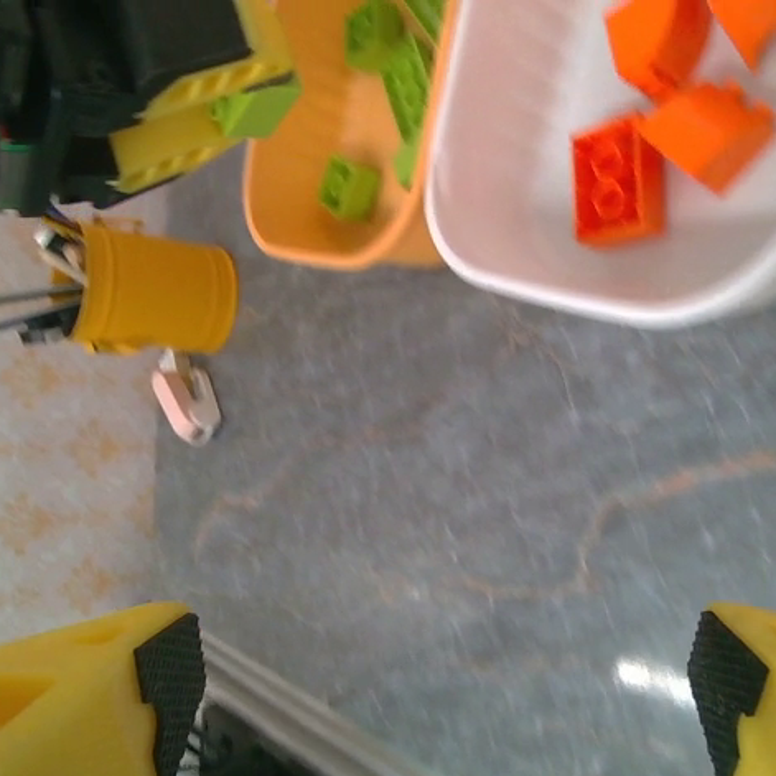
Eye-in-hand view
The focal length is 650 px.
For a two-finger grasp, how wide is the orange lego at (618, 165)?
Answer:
3.6 centimeters
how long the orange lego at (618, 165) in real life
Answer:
5.1 centimeters
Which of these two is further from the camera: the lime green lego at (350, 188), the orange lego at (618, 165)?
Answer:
the lime green lego
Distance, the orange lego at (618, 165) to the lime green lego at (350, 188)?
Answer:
18.3 centimeters
